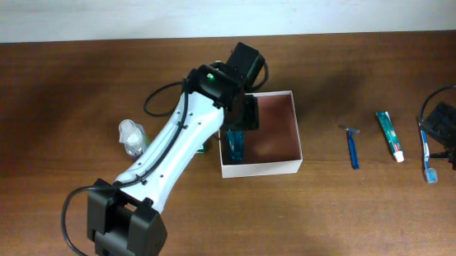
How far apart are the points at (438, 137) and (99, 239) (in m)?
0.623
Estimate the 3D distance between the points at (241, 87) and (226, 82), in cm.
3.4
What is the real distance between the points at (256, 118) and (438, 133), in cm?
34.5
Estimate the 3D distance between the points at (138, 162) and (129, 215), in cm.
8.3
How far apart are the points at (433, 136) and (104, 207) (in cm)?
60.5
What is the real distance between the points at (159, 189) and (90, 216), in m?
0.100
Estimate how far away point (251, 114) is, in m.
0.728
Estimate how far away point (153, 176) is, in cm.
47.8
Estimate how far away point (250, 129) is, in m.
0.745
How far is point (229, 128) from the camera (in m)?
0.728
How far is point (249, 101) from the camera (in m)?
0.731
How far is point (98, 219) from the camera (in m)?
0.481
